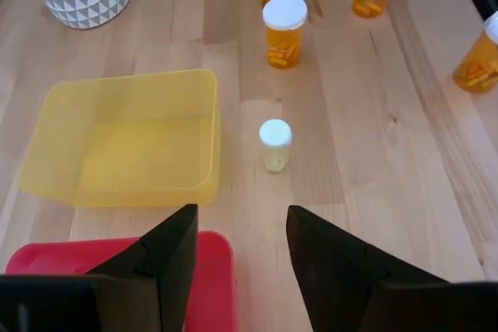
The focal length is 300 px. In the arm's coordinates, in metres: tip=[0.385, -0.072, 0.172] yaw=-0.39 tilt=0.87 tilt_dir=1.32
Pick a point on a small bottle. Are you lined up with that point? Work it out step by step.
Small bottle: at (275, 144)
Spot straight below the gripper: (261, 286)
Gap right in the picture ≈ 0.022 m
Gap up in the picture ≈ 0.104 m
Picture right, in the arm's axes = (cos(yaw), sin(yaw)) = (cos(-0.39), sin(-0.39)) = (0.925, -0.380)
Picture up, in the arm's axes = (-sin(yaw), cos(yaw)) = (0.380, 0.925)
Move = gap right × picture right + gap up × picture up = 0.022 × (0.925, -0.380) + 0.104 × (0.380, 0.925) = (0.060, 0.088) m
Target = tip + move = (0.385, -0.072) + (0.060, 0.088) = (0.445, 0.016) m
Distance to move = √(0.060² + 0.088²) = 0.107 m
Lined up (within 0.02 m)? 0.107 ≥ 0.02, so no
